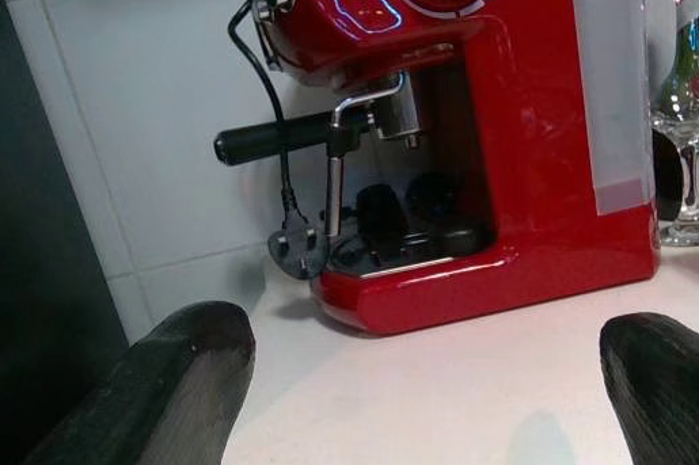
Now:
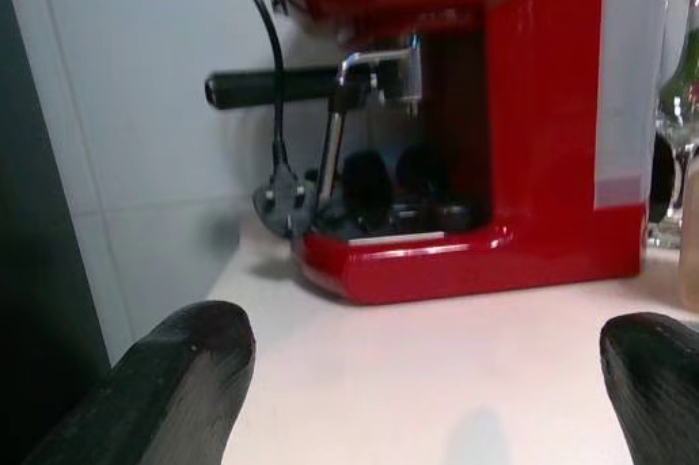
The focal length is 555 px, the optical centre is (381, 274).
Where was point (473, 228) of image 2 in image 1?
[481, 249]
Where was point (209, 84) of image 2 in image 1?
[218, 143]
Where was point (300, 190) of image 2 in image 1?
[310, 232]
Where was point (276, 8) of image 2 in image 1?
[271, 66]
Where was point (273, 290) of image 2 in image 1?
[296, 330]
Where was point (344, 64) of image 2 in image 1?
[337, 109]
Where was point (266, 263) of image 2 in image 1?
[290, 305]
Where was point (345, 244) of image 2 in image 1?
[358, 279]
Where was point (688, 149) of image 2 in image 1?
[692, 145]
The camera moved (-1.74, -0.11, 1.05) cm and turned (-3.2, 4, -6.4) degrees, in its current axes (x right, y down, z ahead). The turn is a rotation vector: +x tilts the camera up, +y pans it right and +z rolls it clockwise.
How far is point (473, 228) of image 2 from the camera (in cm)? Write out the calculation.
Same point in image 1: (481, 249)
Lens distortion: small
Without the rotation = (481, 249) rotated by (3.2, -4, 6.4) degrees = (446, 227)
Parallax in x = 446 − 473 = -27 px
Pixels from centre = 446 − 381 = 65 px
Depth = (focal length × move right − pixels from centre × move ahead) ÷ parallax = (555 × (-1.74) − 65 × 1.05) ÷ (-27) = (-965.7 − 68.25) ÷ (-27) = -1033.95 ÷ (-27) = 38.3 cm
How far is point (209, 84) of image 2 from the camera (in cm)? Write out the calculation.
Same point in image 1: (218, 143)
Lens distortion: small
Without the rotation = (218, 143) rotated by (3.2, -4, 6.4) degrees = (190, 86)
Parallax in x = 190 − 209 = -19 px
Pixels from centre = 190 − 381 = -191 px
Depth = (focal length × move right − pixels from centre × move ahead) ÷ parallax = (555 × (-1.74) − (-191) × 1.05) ÷ (-19) = (-965.7 − (-200.55)) ÷ (-19) = -765.15 ÷ (-19) = 40.3 cm
